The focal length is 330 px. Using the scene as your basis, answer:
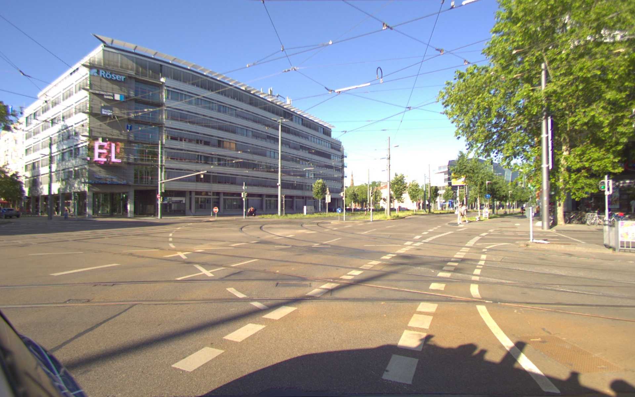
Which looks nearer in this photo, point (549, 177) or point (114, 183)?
point (549, 177)

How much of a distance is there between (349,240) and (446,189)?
6914cm

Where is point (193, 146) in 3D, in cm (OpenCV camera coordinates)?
(-2057, -859, 5709)

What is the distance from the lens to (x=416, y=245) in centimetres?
1215

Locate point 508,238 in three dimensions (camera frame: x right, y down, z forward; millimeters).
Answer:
(8482, 1717, 14320)

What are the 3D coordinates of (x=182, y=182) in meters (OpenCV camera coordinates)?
(-21.85, -2.45, 55.31)

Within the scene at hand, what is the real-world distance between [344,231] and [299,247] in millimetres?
8368

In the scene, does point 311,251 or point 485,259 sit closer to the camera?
point 485,259

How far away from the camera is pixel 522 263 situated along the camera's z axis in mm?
8062

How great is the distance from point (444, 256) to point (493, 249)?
243cm

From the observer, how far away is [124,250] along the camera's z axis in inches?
448

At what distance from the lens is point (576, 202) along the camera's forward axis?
47.0m

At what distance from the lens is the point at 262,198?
72.4 meters

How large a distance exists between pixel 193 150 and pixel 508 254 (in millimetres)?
54996

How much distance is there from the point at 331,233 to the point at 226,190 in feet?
157

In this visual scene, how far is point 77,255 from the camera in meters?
10.4

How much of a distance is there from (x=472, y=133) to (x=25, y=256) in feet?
99.5

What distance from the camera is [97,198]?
52.1 m

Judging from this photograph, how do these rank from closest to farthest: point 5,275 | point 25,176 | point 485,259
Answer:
point 5,275, point 485,259, point 25,176

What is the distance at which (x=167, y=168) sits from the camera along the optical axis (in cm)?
5353

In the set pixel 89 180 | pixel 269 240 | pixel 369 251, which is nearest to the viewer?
pixel 369 251

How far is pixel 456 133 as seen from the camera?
3119cm

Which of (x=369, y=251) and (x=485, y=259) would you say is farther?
(x=369, y=251)
